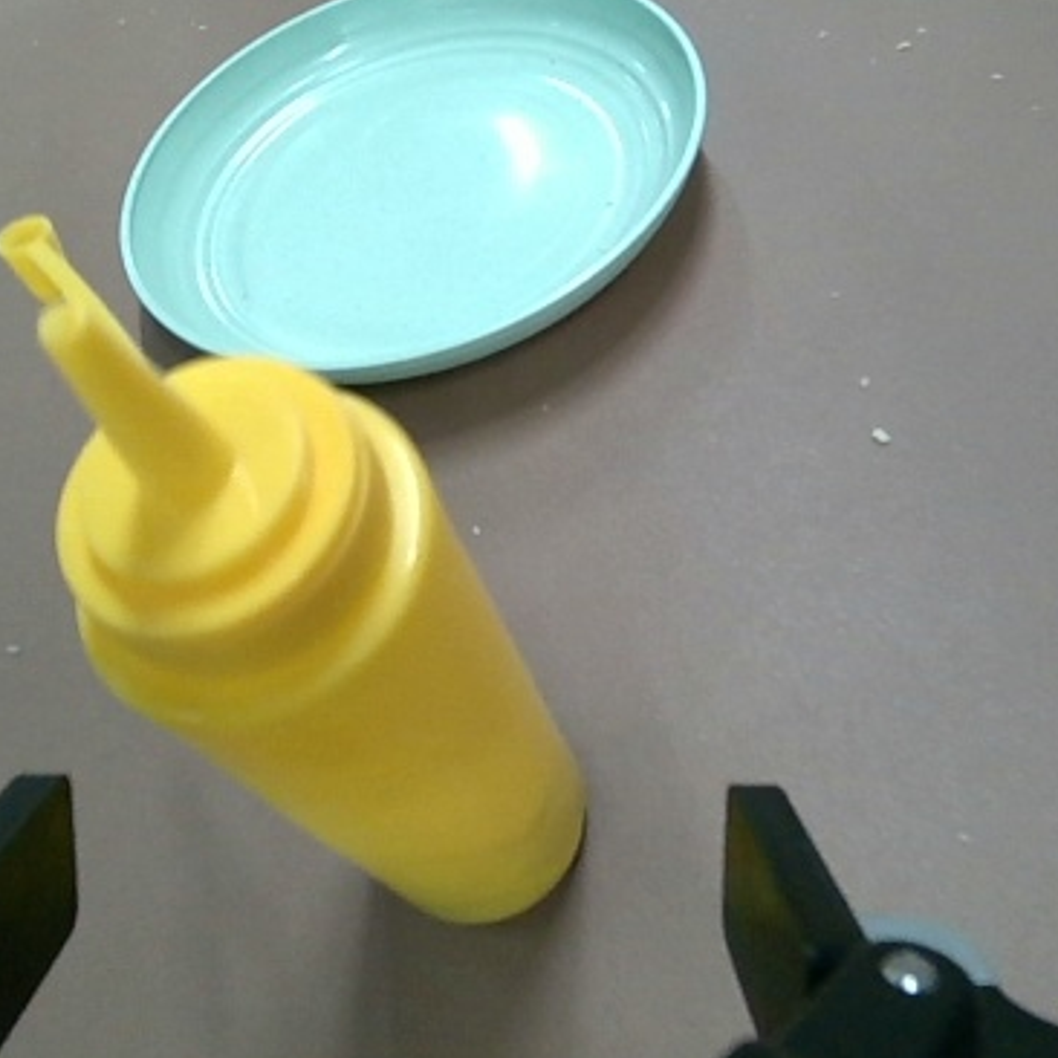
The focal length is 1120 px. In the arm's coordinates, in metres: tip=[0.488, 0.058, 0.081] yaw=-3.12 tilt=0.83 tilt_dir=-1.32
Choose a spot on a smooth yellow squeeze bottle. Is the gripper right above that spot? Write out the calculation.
Smooth yellow squeeze bottle: pixel (281, 596)
Going straight down, the gripper lands at: (410, 807)
Offset right in the picture ≈ 0.005 m (as if seen from straight overhead; perspective puts the point's pixel left of the landing spot)
Offset up in the picture ≈ 0.002 m
Picture right, in the arm's axes = (cos(yaw), sin(yaw)) = (cos(-3.12), sin(-3.12)) = (-1.000, -0.022)
Picture up, in the arm's axes = (-sin(yaw), cos(yaw)) = (0.022, -1.000)
Move = offset right * picture right + offset up * picture up = 0.005 * (-1.000, -0.022) + 0.002 * (0.022, -1.000) = (-0.005, -0.002) m
Target = tip + move = (0.488, 0.058) + (-0.005, -0.002) = (0.483, 0.056) m
Length of the move = sqrt((-0.005)^2 + (-0.002)^2) = 0.005 m
Lined up (within 0.02 m)? 0.005 < 0.02, so yes
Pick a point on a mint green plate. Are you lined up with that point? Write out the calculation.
Mint green plate: pixel (435, 163)
Going straight down, the gripper lands at: (410, 807)
Offset right in the picture ≈ -0.023 m (as if seen from straight overhead; perspective puts the point's pixel right of the landing spot)
Offset up in the picture ≈ 0.255 m
Picture right, in the arm's axes = (cos(yaw), sin(yaw)) = (cos(-3.12), sin(-3.12)) = (-1.000, -0.022)
Picture up, in the arm's axes = (-sin(yaw), cos(yaw)) = (0.022, -1.000)
Move = offset right * picture right + offset up * picture up = -0.023 * (-1.000, -0.022) + 0.255 * (0.022, -1.000) = (0.029, -0.254) m
Target = tip + move = (0.488, 0.058) + (0.029, -0.254) = (0.517, -0.196) m
Length of the move = sqrt(0.029^2 + (-0.254)^2) = 0.256 m
Lined up (within 0.02 m)? 0.256 >= 0.02, so no
